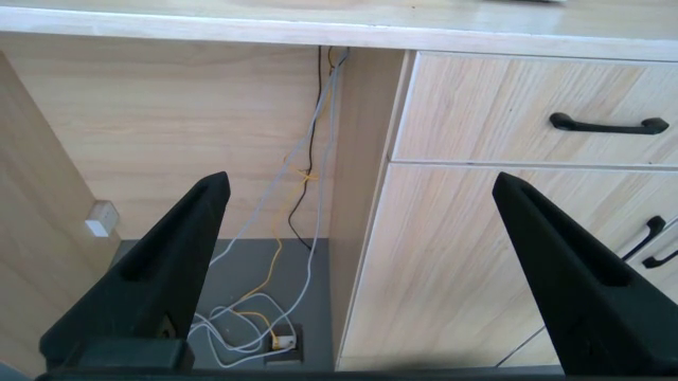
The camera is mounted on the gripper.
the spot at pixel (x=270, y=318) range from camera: 41.4 inches
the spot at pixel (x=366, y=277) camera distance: 22.7 inches
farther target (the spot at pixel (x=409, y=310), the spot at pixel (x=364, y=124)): The spot at pixel (x=409, y=310)
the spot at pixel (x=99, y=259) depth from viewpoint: 40.9 inches
